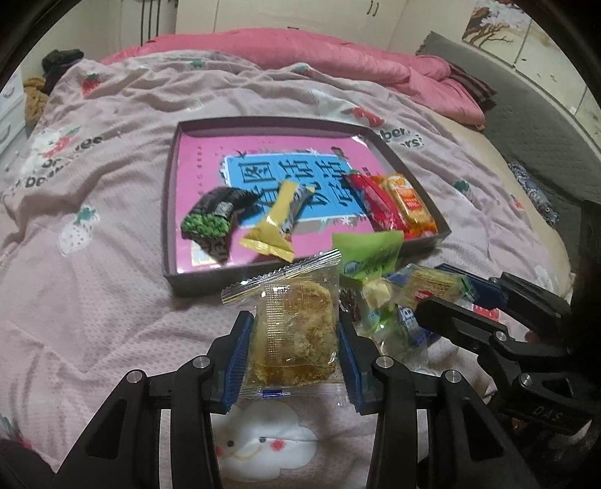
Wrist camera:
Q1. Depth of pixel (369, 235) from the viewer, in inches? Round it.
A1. 7

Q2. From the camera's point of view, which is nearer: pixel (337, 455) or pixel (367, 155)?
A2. pixel (337, 455)

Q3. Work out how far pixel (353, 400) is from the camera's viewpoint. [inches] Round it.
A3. 3

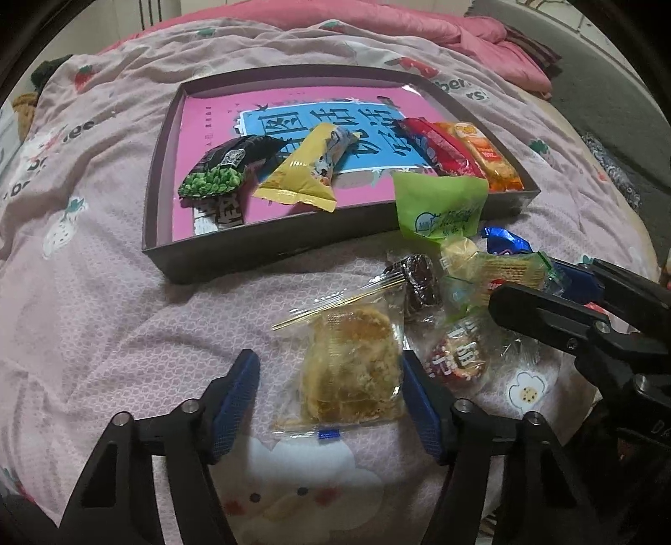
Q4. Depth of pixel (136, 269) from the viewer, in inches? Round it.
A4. 5

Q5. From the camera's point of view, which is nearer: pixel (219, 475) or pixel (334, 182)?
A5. pixel (219, 475)

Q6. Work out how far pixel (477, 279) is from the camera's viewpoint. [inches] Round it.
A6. 4

